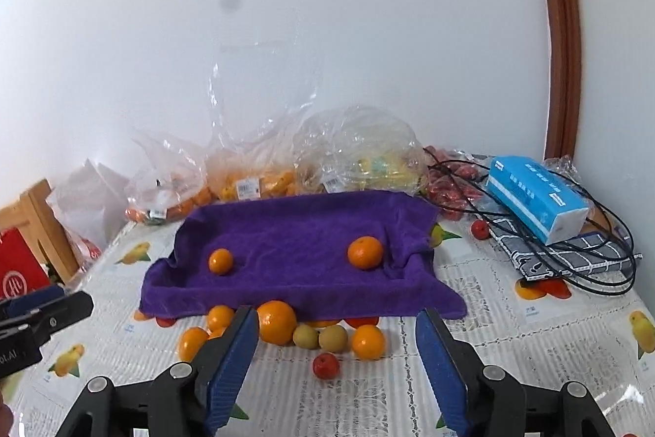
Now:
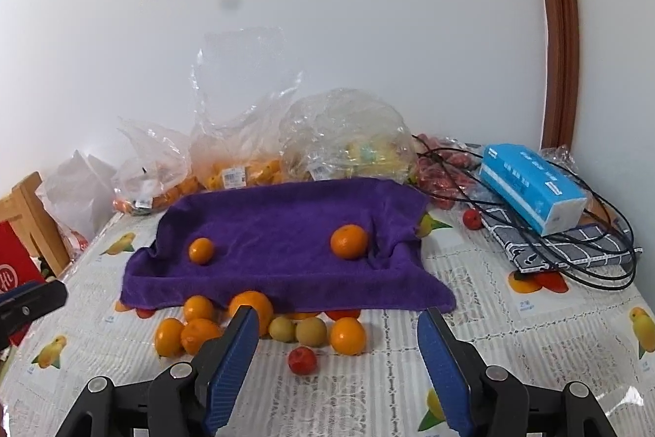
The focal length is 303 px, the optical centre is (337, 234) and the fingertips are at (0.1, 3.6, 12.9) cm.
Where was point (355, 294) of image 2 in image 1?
[372, 302]
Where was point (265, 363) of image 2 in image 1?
[289, 369]
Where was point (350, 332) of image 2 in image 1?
[371, 338]
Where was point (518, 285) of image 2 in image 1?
[524, 292]
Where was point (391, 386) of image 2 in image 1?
[410, 387]
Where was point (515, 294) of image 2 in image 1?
[521, 300]
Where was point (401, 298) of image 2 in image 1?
[416, 306]
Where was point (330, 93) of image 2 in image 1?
[346, 110]
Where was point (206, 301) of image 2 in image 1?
[229, 311]
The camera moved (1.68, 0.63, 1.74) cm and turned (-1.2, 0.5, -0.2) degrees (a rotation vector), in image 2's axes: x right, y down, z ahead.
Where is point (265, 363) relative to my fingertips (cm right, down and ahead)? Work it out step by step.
Match in image 1: (289, 369)
Lens distortion: too large to triangulate
Depth ~ 25.2 cm
Right of the camera ~ -6.5 cm
Down from the camera ~ 11.7 cm
From the fingertips = (right, down, depth) - fingertips = (-6.5, 11.7, 25.2) - (0.1, 3.6, 12.9) = (-6.6, 8.1, 12.3) cm
Would the fingertips close on that exact spot? no
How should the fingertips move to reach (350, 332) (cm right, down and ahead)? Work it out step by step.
Match in image 1: (371, 338)
Lens distortion: small
Corrected for the turn = (371, 338) rotated by (1.2, -0.5, 0.2) degrees = (368, 331)
Disparity in x = 368 - 350 = 18 px
Pixels from centre = 368 - 337 = 31 px
Depth = (focal length * move right - pixels from centre * move ahead) / disparity = (303 * 1.68 - 31 * 1.74) / 18 = (509.04 - 53.94) / 18 = 455.1 / 18 = 25.3 cm
Right of the camera ~ 1.1 cm
Down from the camera ~ 8.4 cm
From the fingertips = (right, down, depth) - fingertips = (1.1, 8.4, 25.3) - (0.1, 3.6, 12.9) = (1.0, 4.8, 12.4) cm
Would the fingertips close on that exact spot? no
